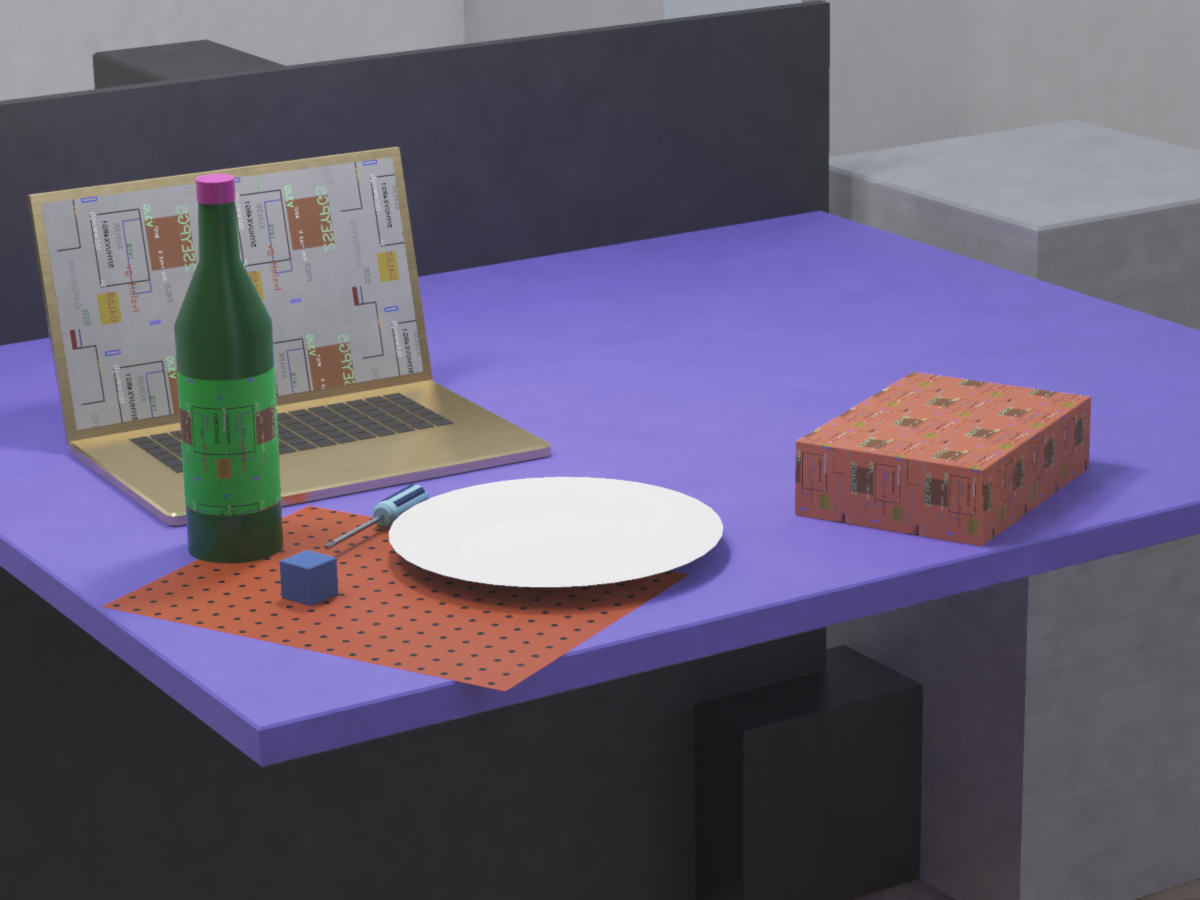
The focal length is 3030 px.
[INFO] d(the screwdriver at 388,511, the block at 309,577): 0.2 m.
[INFO] depth to the box at 943,457: 2.4 m.
[INFO] pixel 741,220 camera depth: 3.5 m.
[INFO] the screwdriver at 388,511 observed depth: 2.4 m.
[INFO] the block at 309,577 z distance from camera: 2.3 m.
[INFO] the plate at 555,532 → the box at 943,457 length: 0.3 m.
[INFO] measured depth of the plate at 555,532: 2.4 m.
